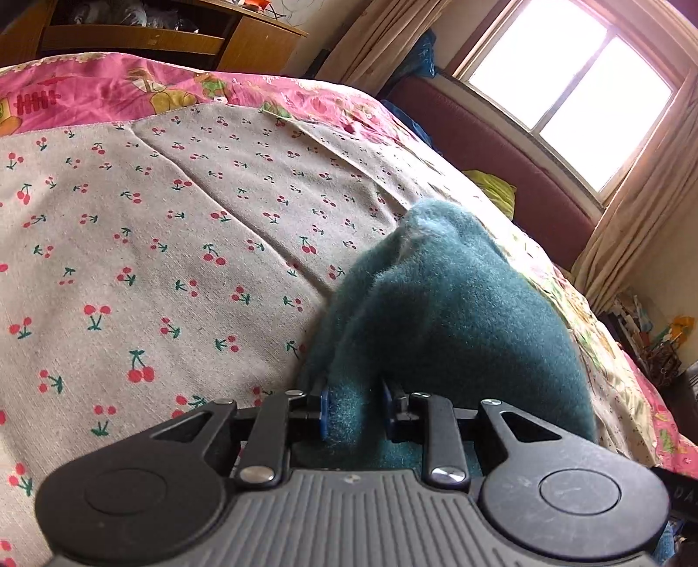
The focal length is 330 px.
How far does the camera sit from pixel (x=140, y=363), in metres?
roughly 0.121 metres

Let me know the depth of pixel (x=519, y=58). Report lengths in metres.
roughly 1.593 metres

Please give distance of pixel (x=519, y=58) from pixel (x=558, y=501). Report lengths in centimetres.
roughly 262.5 centimetres

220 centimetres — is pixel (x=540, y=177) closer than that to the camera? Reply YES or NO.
YES

